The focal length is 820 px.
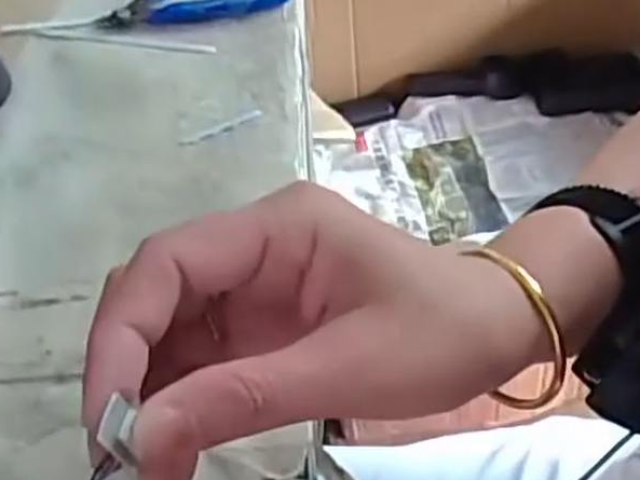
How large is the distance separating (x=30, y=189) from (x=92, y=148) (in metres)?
0.044

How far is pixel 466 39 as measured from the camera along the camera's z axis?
1022 mm

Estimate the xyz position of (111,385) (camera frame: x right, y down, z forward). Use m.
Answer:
(-0.055, 0.039, 0.221)

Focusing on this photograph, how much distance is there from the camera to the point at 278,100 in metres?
0.519

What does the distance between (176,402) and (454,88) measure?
34.26 inches

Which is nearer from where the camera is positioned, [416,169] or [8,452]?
[8,452]

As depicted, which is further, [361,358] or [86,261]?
[86,261]

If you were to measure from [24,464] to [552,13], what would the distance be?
33.15 inches

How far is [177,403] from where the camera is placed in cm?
22.1

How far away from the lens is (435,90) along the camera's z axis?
103.7 cm

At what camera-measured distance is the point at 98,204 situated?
48.3cm

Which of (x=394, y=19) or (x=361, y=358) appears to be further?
(x=394, y=19)

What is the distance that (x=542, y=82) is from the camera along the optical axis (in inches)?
40.38

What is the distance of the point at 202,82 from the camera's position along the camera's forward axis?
1.757ft

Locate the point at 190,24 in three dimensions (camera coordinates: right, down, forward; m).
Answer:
(-0.084, -0.141, 0.564)

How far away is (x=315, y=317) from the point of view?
9.71 inches

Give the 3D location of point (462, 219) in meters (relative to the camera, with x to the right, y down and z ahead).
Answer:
(0.161, -0.022, 0.922)

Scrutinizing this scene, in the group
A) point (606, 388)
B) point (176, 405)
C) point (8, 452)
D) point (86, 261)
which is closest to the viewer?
point (176, 405)

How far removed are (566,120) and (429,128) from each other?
0.553 ft

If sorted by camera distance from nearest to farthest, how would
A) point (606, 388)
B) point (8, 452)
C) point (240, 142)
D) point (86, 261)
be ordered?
point (606, 388), point (8, 452), point (86, 261), point (240, 142)

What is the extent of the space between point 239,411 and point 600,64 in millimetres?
920

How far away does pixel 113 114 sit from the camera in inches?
20.68

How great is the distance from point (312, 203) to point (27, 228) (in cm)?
27.5
